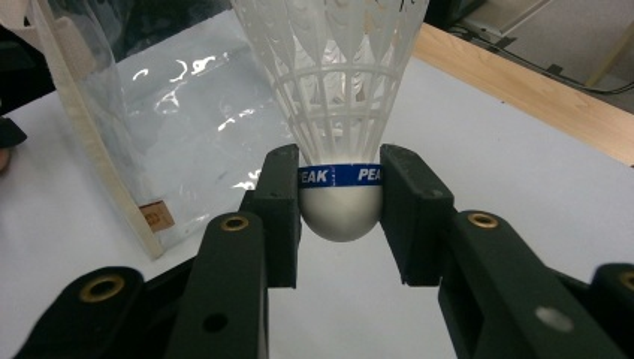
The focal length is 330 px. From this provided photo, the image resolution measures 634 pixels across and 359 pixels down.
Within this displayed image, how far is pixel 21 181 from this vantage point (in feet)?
1.09

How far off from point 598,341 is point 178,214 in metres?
0.30

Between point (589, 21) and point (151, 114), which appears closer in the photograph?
point (151, 114)

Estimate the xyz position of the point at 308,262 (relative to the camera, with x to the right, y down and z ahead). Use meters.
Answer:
(-0.006, 0.068, 0.265)

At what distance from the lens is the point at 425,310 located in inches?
9.38

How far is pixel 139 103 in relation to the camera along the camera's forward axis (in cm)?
38.5

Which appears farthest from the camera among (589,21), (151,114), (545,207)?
(589,21)

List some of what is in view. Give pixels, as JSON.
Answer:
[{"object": "white shuttlecock", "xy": [340, 90]}]

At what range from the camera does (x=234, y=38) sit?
449 mm

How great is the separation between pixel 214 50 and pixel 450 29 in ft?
5.03

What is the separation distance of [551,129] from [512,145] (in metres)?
0.05

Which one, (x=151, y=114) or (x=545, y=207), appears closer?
(x=545, y=207)

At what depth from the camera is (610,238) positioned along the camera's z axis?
25.8cm

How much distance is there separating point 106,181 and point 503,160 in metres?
0.33

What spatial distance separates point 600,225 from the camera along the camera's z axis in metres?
0.27

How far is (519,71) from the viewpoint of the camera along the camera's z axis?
40.9 centimetres

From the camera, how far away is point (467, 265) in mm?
65

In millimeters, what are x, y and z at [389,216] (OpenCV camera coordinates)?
(21, 11, 95)
